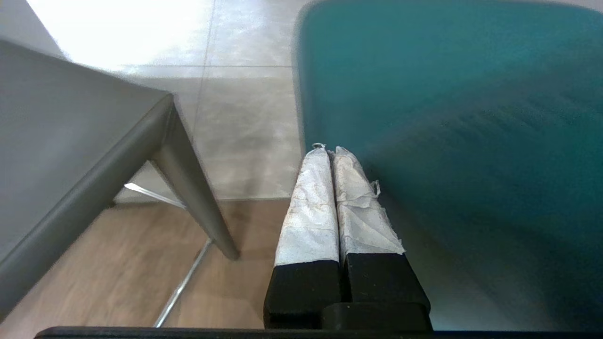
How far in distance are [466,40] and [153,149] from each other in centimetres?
37.5

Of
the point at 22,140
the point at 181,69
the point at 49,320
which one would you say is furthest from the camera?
the point at 181,69

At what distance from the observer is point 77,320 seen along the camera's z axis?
0.689m

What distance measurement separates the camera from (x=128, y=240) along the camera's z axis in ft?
2.597

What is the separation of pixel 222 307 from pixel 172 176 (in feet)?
1.467

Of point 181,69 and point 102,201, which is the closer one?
point 102,201

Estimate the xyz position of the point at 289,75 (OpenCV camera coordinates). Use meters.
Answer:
(-0.048, -0.385, 1.184)

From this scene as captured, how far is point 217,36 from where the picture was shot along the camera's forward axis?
1.232 meters

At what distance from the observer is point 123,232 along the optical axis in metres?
0.801

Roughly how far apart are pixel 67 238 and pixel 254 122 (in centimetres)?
80.3

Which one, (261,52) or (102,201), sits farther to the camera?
(261,52)

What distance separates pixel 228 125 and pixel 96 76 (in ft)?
2.338

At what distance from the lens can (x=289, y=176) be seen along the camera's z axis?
37.12 inches

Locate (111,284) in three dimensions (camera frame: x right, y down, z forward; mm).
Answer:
(-457, 264, 732)

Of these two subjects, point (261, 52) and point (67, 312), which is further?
point (261, 52)

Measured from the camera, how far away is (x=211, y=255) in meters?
0.792

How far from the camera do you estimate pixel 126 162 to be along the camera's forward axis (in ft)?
1.013

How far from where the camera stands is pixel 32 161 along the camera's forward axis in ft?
0.834

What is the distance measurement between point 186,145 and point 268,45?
94.6 centimetres

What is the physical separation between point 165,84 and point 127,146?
0.919 metres

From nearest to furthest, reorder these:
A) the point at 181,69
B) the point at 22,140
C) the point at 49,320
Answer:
the point at 22,140
the point at 49,320
the point at 181,69

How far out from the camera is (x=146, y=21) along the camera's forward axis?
4.161 feet

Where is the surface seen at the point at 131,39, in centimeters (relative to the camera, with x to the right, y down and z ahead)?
(-67.9, -54.0, 121.0)
